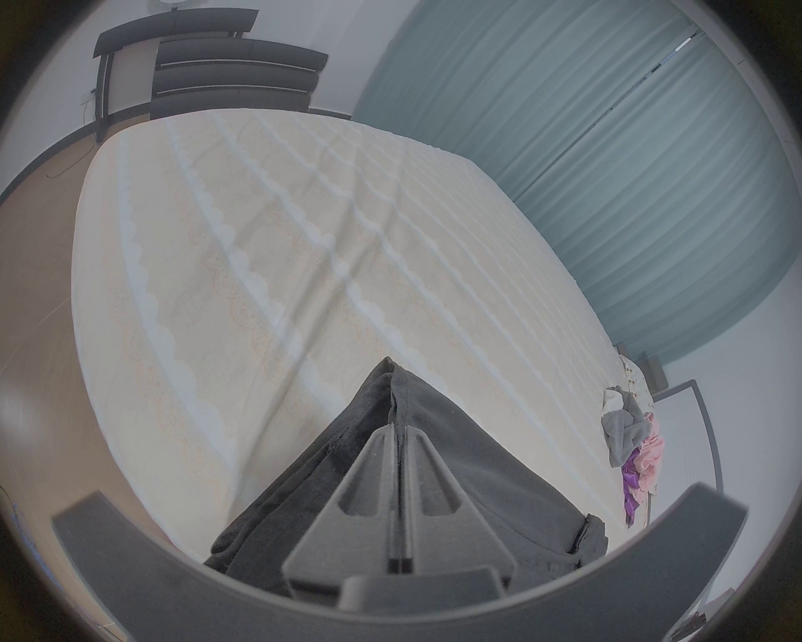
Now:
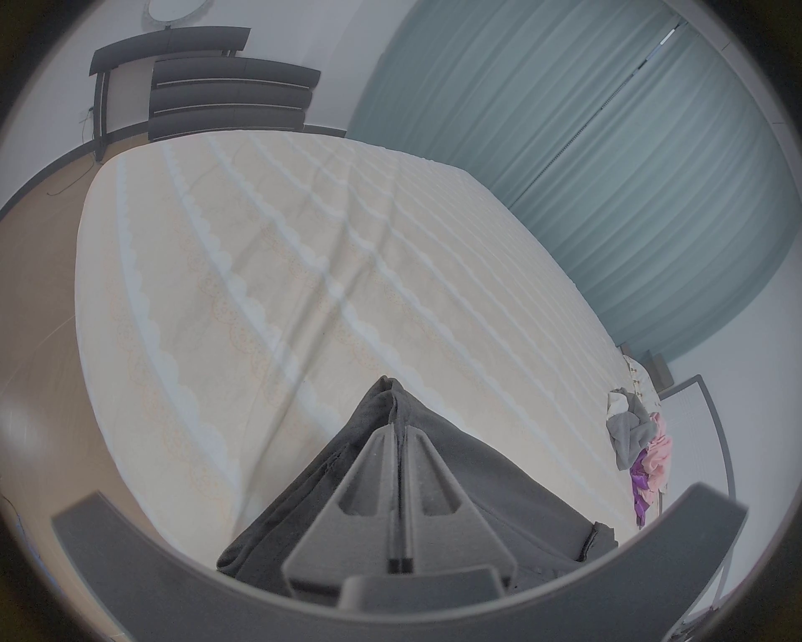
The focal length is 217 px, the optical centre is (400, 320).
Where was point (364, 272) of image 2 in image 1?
[370, 252]
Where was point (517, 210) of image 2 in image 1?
[521, 204]
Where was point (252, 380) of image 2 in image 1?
[252, 356]
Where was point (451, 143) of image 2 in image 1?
[458, 133]
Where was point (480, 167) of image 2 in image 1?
[486, 159]
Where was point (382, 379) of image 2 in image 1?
[386, 360]
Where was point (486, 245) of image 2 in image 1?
[490, 235]
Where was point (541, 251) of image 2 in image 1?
[543, 246]
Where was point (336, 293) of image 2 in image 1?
[341, 271]
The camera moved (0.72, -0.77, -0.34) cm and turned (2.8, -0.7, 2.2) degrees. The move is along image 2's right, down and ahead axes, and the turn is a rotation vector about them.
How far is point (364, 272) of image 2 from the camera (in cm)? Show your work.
In image 1: (370, 252)
Lens distortion: small
With the camera's turn undone = (370, 252) rotated by (-2.8, 0.7, -2.2) degrees = (371, 265)
Parallax in x = 371 − 364 = 7 px, too small to triangulate
Depth ≈ 23.1 cm
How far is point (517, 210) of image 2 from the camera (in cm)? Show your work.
In image 1: (521, 204)
Lens distortion: too large to triangulate
Depth ≈ 125.7 cm
